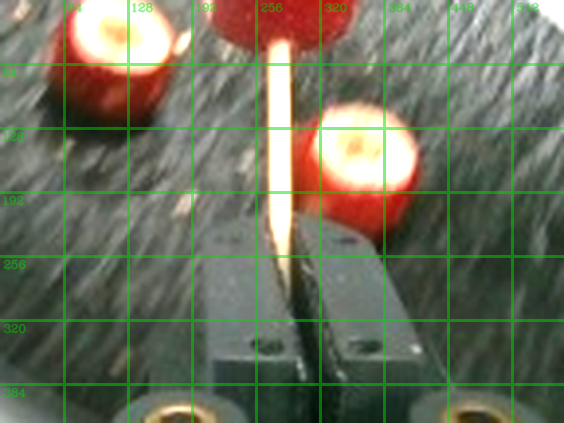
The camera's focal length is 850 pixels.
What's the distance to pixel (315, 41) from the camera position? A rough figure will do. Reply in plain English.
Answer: Close to 11 centimetres.
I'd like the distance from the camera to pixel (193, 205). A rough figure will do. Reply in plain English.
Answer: Roughly 20 centimetres.
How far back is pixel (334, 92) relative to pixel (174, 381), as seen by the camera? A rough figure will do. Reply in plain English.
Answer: Just about 16 centimetres.
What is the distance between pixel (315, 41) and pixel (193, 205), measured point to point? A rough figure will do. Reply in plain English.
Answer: Just about 10 centimetres.
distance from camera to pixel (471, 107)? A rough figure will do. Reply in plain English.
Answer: Around 25 centimetres.
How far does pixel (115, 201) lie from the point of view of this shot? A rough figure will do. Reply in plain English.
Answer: Close to 19 centimetres.
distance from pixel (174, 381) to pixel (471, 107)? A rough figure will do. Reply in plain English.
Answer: About 18 centimetres.
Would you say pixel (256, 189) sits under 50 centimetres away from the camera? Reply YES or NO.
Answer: YES
